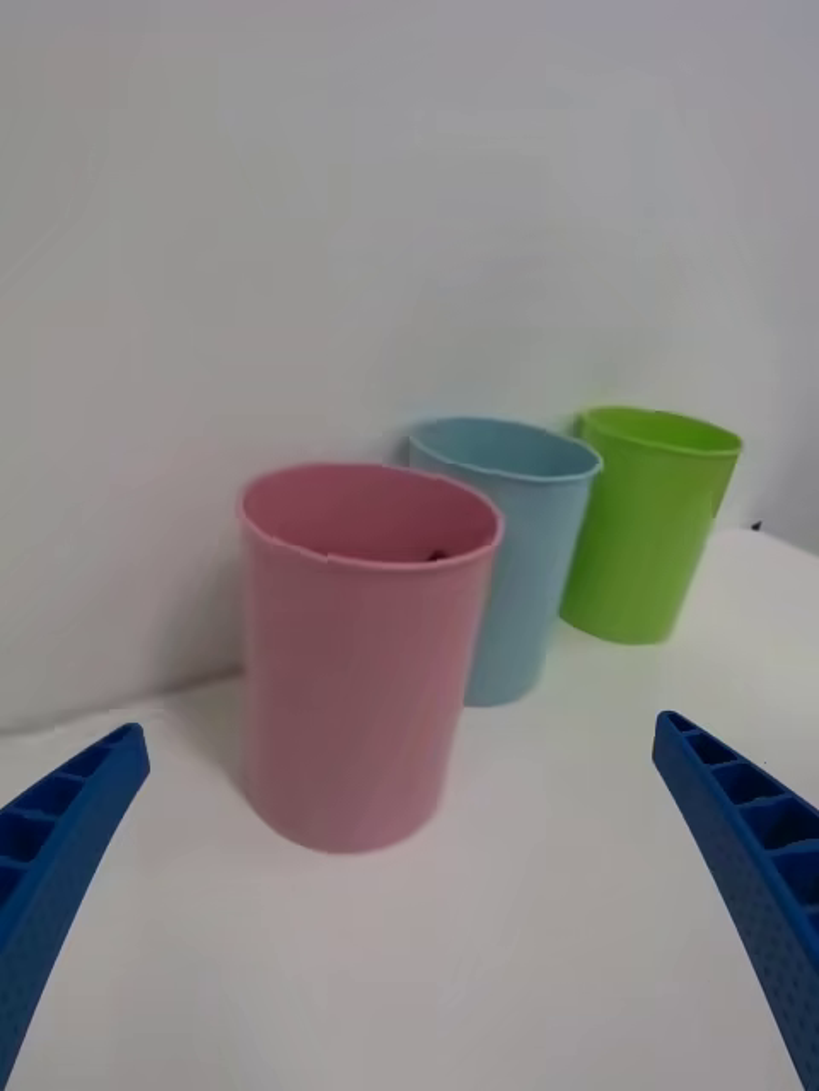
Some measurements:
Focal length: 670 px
What is the depth value of the pink bin in cm? Number only. 38.0
10 cm wide hole, the pink bin pass or not
Reply YES or NO. NO
The length of the pink bin is what in cm? Number only. 26.6
